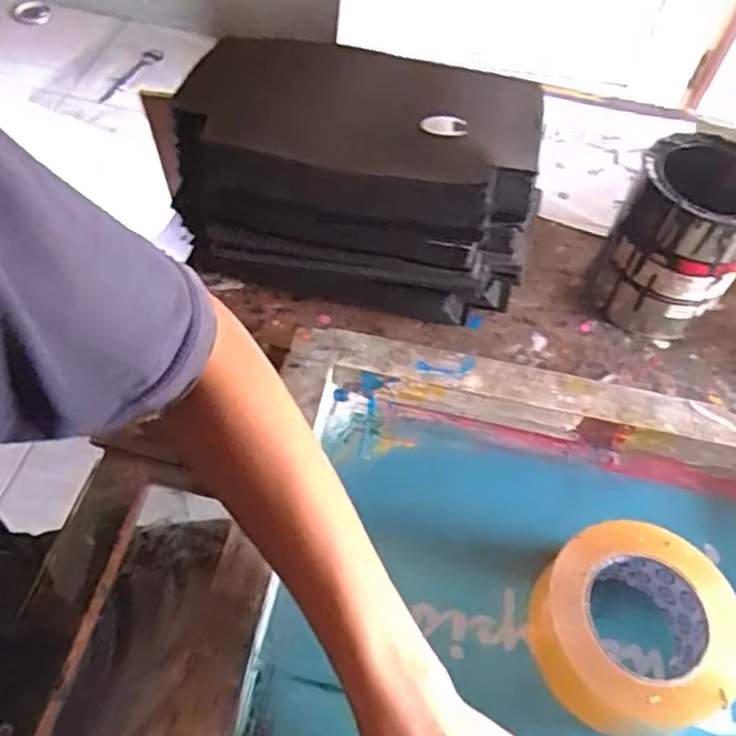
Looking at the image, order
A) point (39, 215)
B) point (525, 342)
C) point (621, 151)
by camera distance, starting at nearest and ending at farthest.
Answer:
1. point (39, 215)
2. point (525, 342)
3. point (621, 151)

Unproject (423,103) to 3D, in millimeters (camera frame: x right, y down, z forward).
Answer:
(47, -224, 596)

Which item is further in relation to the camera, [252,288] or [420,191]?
[252,288]

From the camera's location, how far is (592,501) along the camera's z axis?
539 mm

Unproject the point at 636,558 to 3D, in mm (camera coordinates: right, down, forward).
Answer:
(179, 127, 483)

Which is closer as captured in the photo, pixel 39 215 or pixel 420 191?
pixel 39 215

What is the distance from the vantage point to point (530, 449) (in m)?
0.57

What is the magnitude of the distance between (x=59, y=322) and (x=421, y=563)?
0.30 m

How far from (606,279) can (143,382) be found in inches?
17.31

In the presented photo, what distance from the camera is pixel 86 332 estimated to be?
32.6 cm

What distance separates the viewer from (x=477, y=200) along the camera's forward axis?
53.2 centimetres

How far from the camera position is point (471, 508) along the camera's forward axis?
0.53 metres

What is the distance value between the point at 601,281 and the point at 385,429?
0.820 ft

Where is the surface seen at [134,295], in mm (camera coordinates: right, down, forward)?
(-113, -35, 340)

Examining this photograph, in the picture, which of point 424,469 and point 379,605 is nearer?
point 379,605

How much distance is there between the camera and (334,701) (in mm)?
450

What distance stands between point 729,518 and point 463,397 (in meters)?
0.21

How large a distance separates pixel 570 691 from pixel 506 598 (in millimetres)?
66

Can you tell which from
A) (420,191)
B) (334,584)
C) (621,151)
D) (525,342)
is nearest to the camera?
(334,584)

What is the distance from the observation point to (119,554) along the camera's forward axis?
0.49m

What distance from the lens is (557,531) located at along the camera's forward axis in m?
0.52

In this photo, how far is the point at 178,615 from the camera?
0.56 meters

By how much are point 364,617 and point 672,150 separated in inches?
17.63
